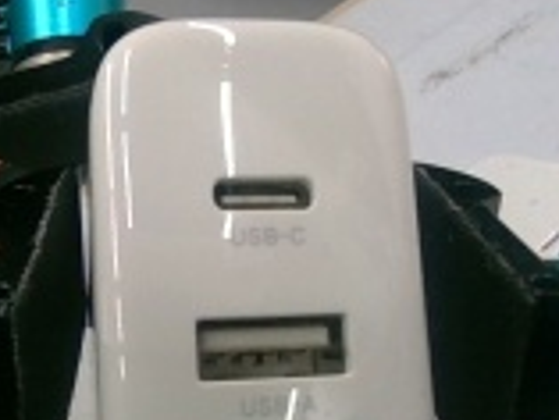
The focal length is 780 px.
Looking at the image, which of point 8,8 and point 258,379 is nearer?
point 258,379

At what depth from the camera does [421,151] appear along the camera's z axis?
0.371 m

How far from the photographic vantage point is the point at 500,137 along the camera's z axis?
34.8 cm

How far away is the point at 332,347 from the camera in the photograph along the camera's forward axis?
69 mm

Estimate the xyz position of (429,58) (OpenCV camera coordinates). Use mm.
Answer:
(81, -83, 451)

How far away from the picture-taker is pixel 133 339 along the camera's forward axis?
6.4 cm

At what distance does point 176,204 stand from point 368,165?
0.061 ft

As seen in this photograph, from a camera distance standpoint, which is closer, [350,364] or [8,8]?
[350,364]

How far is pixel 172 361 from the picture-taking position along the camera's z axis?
0.212 feet

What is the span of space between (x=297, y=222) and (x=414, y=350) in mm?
16

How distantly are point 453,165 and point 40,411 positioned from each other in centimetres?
29.8

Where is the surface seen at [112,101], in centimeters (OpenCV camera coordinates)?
(-1.5, -1.0, 7.0)

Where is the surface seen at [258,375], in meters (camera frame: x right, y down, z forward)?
(-0.002, 0.014, 0.067)

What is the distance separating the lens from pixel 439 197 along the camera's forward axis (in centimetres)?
8.8

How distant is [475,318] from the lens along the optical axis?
0.080m

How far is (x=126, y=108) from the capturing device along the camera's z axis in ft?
0.228

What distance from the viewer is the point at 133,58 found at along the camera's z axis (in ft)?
0.233

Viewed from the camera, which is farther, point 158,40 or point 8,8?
point 8,8
